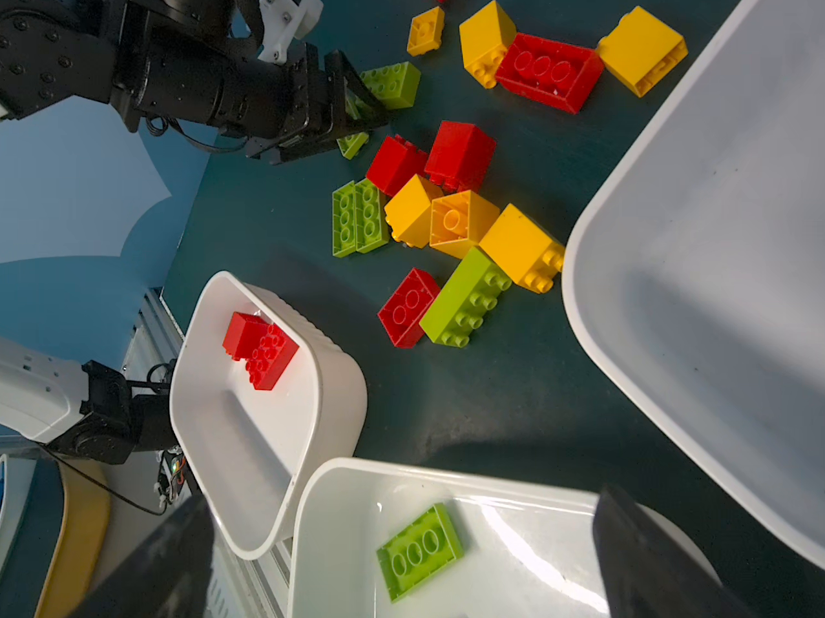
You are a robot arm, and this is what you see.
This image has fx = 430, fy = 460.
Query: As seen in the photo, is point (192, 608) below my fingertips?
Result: yes
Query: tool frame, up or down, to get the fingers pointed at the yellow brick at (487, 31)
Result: up
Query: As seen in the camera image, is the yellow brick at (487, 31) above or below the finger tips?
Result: above
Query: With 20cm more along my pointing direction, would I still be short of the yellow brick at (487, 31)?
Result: yes
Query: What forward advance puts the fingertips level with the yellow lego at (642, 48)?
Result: around 8.4in
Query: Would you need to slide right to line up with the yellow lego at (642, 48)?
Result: yes
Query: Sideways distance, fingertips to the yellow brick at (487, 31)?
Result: 2.8in right
